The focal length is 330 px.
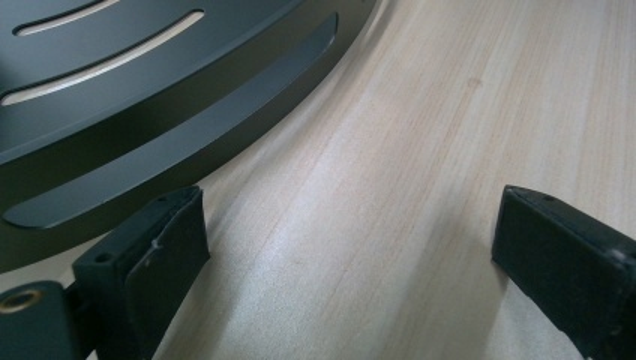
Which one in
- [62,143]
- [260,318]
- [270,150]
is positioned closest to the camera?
[62,143]

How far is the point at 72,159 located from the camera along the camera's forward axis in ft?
0.24

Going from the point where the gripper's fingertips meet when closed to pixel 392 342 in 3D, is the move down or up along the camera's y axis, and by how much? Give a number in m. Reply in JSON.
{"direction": "down", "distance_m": 0.037}

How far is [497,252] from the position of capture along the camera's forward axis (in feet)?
0.32

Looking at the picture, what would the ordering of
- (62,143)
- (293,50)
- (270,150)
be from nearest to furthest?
(62,143) < (270,150) < (293,50)

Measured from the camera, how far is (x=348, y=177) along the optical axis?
0.11 m

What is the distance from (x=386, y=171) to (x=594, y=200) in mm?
70

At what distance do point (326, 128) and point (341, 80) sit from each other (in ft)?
0.08

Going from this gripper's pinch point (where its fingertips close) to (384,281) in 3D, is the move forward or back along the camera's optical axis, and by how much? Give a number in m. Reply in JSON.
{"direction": "back", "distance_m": 0.018}

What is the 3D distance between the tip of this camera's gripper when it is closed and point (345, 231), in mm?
14

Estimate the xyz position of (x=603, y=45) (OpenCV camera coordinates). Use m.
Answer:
(0.126, -0.060, 0.143)

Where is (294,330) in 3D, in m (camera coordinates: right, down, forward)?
(-0.006, 0.041, 0.089)

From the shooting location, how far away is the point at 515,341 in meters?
0.09

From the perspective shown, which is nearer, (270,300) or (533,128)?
(270,300)

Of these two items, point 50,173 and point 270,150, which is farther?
point 270,150

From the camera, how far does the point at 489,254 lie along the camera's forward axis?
0.10 meters

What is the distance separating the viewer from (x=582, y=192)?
11.0cm

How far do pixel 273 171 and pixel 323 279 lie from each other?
40mm

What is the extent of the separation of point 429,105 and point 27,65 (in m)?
0.16

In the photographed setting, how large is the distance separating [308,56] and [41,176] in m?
0.10

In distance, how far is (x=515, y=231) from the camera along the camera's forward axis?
7.8 cm

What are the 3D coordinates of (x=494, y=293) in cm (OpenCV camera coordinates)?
(5.2, 3.3, 9.5)

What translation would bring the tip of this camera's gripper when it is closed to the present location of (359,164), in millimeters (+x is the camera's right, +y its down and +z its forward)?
(5, -13, 0)

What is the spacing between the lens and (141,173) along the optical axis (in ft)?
0.36

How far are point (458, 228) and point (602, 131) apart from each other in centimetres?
7.3

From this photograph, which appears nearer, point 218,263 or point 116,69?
point 218,263

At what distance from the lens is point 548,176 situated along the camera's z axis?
113 mm
